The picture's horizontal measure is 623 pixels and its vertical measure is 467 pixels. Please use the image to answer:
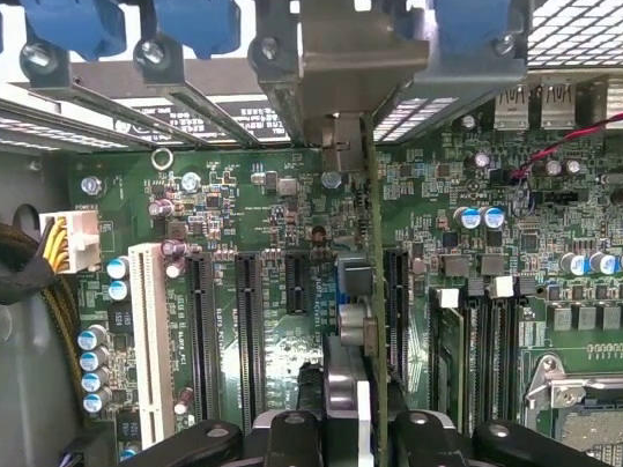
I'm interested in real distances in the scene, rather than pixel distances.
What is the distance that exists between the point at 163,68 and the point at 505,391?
18.5cm

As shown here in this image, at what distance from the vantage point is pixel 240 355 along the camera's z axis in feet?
0.639

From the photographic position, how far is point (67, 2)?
0.067 meters

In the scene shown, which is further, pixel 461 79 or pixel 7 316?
pixel 7 316

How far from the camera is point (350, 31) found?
77 mm

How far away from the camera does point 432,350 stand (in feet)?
0.632

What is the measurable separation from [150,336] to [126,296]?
0.020 m

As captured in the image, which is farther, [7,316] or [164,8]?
[7,316]

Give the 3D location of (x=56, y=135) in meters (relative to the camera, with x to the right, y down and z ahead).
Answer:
(-0.078, -0.030, 0.140)

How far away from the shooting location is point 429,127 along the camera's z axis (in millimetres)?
147

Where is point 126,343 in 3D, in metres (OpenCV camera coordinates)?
(-0.079, 0.047, 0.196)

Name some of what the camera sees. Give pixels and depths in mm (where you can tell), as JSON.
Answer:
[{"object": "gpu", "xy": [371, 293]}, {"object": "motherboard", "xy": [277, 200], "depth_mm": 190}]

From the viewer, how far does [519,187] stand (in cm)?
18.7

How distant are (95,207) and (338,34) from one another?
0.149 meters

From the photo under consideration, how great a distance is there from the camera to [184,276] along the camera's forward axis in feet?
0.631

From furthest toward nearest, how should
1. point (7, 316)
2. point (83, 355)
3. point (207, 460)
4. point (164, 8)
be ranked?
point (83, 355)
point (7, 316)
point (207, 460)
point (164, 8)

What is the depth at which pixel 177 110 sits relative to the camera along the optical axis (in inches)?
4.48

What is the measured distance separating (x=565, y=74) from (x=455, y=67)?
101 millimetres
